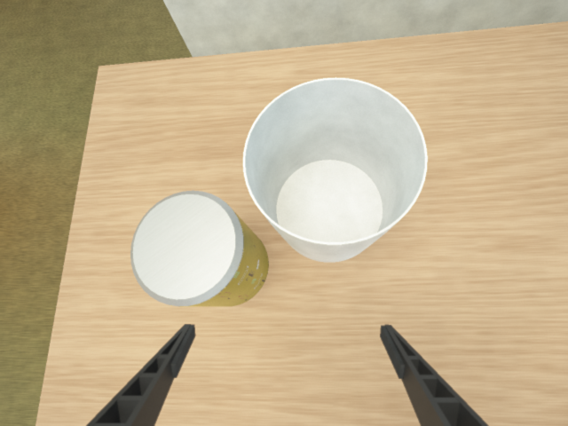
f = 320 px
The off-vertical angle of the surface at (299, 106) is 2 deg.
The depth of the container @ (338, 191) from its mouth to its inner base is 11 cm.
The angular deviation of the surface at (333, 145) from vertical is 3 deg.
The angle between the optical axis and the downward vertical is 17 deg.
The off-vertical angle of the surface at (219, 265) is 90 deg.
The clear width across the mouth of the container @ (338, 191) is 11 cm.
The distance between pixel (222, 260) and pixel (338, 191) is 15 cm.
